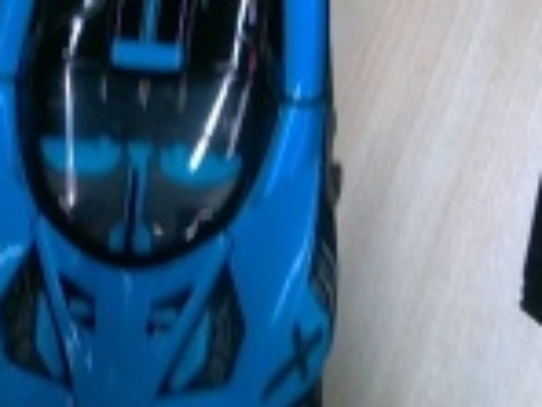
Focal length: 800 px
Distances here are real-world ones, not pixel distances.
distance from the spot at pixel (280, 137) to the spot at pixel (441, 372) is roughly 5 cm
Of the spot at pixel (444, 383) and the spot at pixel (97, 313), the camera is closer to the spot at pixel (97, 313).
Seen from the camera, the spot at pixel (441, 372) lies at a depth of 15 cm.
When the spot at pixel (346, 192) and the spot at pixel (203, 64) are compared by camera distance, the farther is the spot at pixel (346, 192).
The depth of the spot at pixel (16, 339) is 12 cm.
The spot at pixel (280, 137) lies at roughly 13 cm from the camera.
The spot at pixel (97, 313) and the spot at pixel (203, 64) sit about 4 cm from each other.
